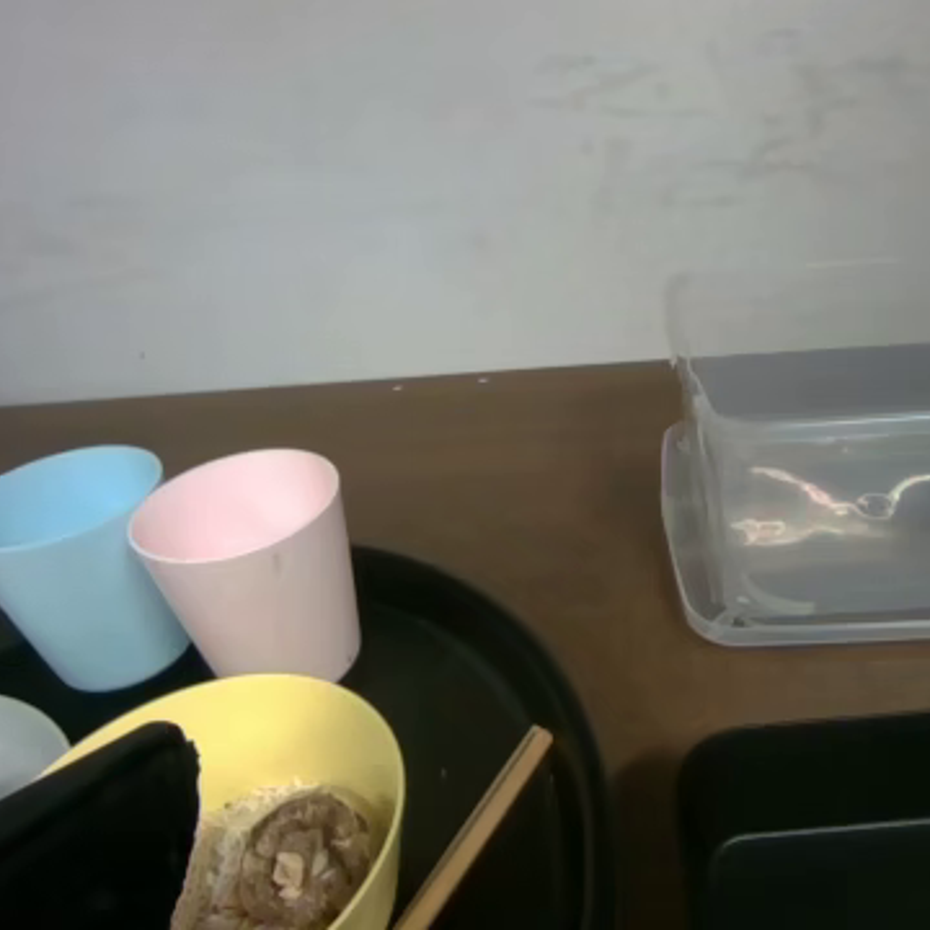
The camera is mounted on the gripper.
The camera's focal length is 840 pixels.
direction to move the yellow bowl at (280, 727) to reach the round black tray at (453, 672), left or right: right
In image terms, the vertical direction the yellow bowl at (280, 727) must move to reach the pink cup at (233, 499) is up.
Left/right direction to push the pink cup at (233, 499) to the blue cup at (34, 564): left.
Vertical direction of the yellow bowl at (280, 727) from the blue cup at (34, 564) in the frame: down
